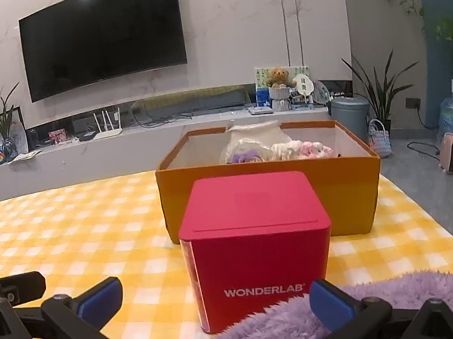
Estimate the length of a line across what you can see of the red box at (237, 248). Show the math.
Real size ≈ 11.4 cm
Opposite edges: (186, 262), (331, 225)
Size in pixels = √((331 − 186)² + (262 − 225)²) = 150 px
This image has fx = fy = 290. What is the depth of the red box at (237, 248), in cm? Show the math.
Distance from the camera = focal length × real size ÷ size in pixels = 290 × 11.4 ÷ 150 = 22.0 cm
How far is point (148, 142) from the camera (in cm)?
177.4
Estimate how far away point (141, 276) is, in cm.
35.6
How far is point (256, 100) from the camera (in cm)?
192.1
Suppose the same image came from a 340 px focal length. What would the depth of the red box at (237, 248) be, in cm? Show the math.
Distance from the camera = focal length × real size ÷ size in pixels = 340 × 11.4 ÷ 150 = 25.8 cm
